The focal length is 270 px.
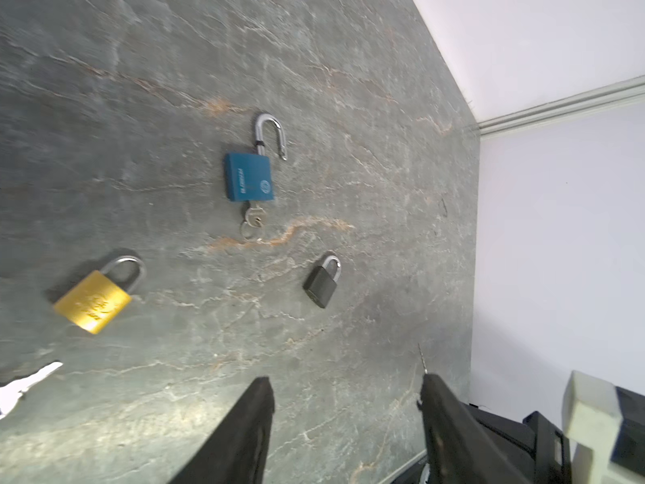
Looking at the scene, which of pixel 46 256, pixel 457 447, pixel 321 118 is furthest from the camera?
pixel 321 118

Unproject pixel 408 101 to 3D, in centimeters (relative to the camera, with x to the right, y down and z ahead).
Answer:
(14.3, -21.7, 43.8)

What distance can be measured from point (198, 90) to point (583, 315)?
2.624 feet

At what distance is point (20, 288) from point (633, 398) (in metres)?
0.340

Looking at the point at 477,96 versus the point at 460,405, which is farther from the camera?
the point at 477,96

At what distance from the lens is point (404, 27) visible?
0.434 meters

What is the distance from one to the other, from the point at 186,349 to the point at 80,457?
68 millimetres

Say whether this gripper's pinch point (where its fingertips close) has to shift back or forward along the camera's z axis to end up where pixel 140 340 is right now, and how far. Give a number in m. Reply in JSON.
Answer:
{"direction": "forward", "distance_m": 0.088}

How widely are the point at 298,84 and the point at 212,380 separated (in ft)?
0.860

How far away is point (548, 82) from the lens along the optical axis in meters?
0.607

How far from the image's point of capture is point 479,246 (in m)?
0.715

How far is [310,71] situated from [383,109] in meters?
0.140

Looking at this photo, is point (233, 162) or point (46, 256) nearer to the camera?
point (46, 256)

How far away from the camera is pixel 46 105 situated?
15.6 centimetres

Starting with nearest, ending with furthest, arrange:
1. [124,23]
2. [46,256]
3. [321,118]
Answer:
1. [46,256]
2. [124,23]
3. [321,118]

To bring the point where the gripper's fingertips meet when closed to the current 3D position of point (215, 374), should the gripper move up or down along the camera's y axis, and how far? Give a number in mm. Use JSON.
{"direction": "down", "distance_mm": 45}

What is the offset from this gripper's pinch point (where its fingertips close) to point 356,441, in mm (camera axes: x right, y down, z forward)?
(37, 177, 237)

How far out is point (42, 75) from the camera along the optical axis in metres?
0.155

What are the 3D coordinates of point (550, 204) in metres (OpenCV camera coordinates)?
(0.569, -0.088, 0.635)

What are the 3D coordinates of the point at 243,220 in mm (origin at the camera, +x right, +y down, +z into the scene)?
(-65, -17, 233)

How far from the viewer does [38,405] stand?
153 mm

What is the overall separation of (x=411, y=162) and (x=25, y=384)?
46.2 centimetres

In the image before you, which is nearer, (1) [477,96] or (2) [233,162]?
(2) [233,162]

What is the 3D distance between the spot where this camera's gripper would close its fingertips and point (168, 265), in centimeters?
15.3

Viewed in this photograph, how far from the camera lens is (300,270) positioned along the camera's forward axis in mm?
275

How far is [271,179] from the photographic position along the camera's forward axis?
0.253 metres

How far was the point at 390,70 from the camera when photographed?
1.309ft
